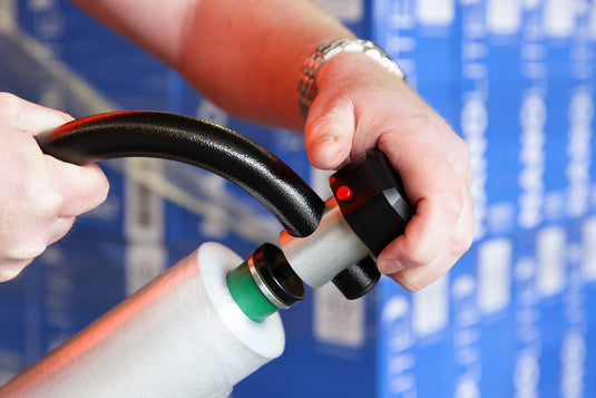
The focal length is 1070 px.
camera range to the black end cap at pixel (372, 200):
73.7 cm.
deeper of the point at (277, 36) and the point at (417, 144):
The point at (277, 36).
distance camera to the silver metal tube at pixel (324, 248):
76.3 cm.
